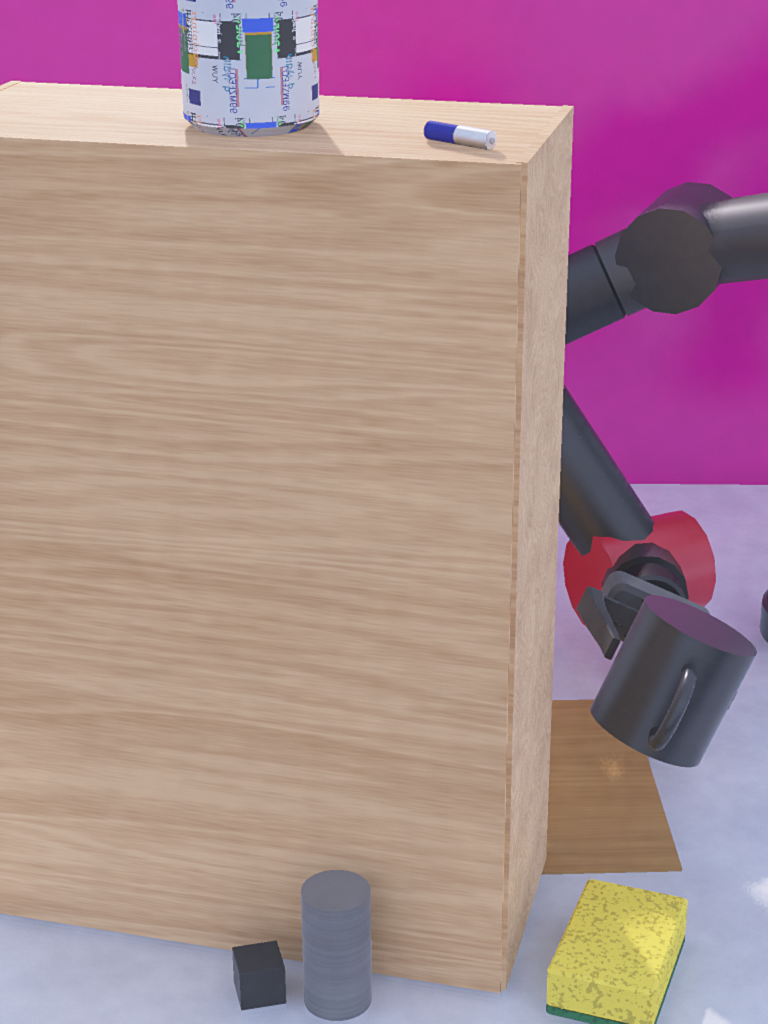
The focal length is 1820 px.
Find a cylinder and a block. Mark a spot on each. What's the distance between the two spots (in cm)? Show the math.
Cylinder: pixel (336, 944), depth ≈ 113.1 cm
Block: pixel (259, 975), depth ≈ 115.6 cm
Offset across the image ≈ 5.6 cm
Depth offset = 115.6 - 113.1 = 2.5 cm
Total distance = sqrt(offset across the image^2 + depth offset^2) = sqrt(5.6^2 + 2.5^2) = 6.1 cm
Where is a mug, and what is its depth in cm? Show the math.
Location: (672, 681)
Edge pixels: (617, 654), (727, 709)
Span in the image = sqrt((727 - 617)^2 + (709 - 654)^2) = 123 px
Real span ≈ 8.4 cm
Distance = focal length * real span / span in the image = 1820 * 8.4 / 123 = 124.3 cm
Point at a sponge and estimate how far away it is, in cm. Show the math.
Location: (616, 955)
Edge pixels: (559, 944), (674, 968)
Span in the image = sqrt((674 - 559)^2 + (968 - 944)^2) = 117 px
Real span ≈ 7.6 cm
Distance = focal length * real span / span in the image = 1820 * 7.6 / 117 = 118.2 cm
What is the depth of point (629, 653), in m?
1.25
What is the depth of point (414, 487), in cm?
104.7
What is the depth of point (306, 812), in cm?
115.7
